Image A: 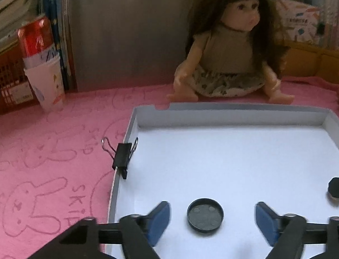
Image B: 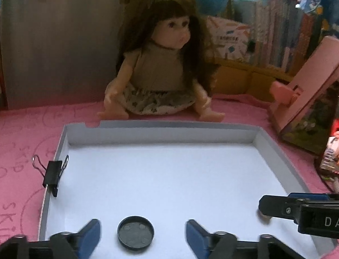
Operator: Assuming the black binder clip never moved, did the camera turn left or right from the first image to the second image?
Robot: right
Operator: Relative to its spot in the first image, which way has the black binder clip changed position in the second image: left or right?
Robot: left
